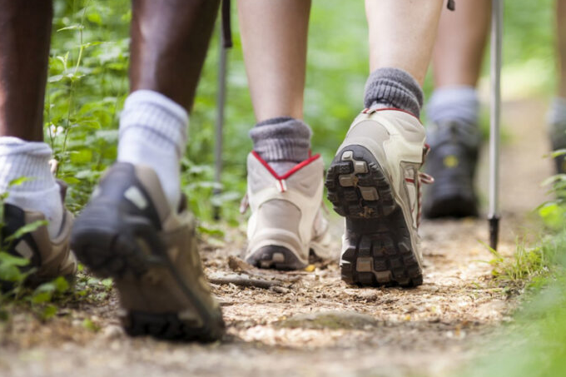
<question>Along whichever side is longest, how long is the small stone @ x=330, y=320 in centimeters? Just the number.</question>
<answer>12</answer>
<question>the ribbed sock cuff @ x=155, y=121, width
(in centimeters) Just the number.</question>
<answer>8</answer>
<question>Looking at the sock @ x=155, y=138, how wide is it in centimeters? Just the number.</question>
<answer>8</answer>
